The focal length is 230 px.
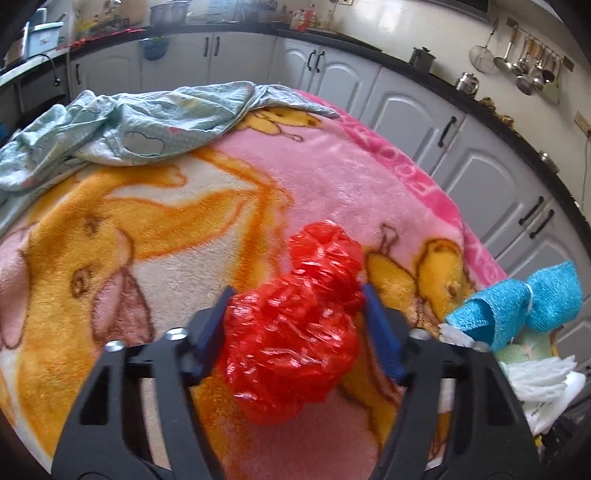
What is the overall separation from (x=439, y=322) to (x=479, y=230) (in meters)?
0.701

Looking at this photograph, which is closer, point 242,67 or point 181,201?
point 181,201

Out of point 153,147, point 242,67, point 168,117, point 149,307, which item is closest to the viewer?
point 149,307

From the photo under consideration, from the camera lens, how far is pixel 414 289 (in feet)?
0.561

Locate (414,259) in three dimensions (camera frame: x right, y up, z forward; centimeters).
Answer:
(11.4, -2.4, 19.4)

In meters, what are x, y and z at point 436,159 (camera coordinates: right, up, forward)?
(0.509, 0.270, 0.674)

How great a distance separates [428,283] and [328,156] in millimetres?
189

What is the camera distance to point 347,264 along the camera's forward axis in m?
0.109

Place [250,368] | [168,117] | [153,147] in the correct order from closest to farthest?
[250,368]
[153,147]
[168,117]

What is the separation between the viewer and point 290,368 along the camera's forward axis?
0.066 meters

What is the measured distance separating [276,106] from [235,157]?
191mm

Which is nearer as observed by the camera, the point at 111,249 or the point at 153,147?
the point at 111,249

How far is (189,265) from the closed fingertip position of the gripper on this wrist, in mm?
73

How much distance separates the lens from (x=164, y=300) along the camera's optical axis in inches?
4.73

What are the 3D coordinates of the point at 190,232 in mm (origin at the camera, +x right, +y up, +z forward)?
(-78, 2, 157)

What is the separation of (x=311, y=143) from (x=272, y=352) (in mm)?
273

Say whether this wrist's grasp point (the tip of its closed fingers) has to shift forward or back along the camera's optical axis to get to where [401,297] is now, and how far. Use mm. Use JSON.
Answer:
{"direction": "forward", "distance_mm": 33}

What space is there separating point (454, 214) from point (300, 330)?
0.273 metres

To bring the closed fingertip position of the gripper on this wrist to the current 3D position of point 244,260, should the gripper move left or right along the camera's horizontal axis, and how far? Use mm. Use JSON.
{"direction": "left", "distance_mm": 35}

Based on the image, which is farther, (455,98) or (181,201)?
(455,98)

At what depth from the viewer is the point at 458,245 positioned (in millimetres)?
205

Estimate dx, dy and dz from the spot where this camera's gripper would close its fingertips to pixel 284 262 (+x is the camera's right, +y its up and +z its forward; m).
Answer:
(-0.007, 0.015, 0.029)

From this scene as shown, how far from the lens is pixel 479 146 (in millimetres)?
515

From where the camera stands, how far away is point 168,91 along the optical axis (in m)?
0.264

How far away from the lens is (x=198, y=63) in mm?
951

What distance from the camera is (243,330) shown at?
0.079 meters

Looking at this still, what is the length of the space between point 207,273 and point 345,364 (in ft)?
0.343
